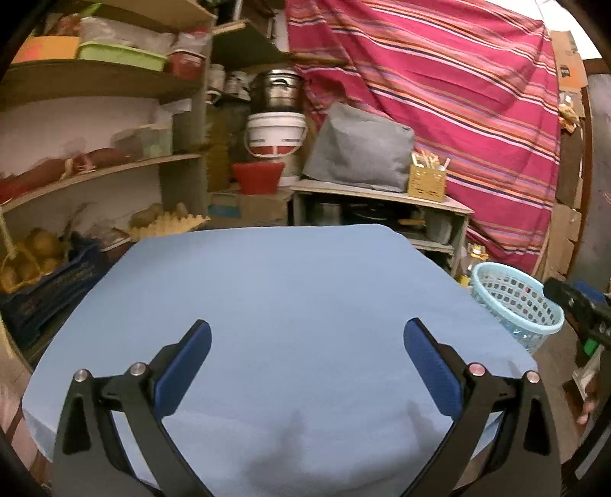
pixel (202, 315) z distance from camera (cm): 30.8
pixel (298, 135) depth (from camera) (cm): 107.0
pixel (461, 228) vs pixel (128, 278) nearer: pixel (128, 278)
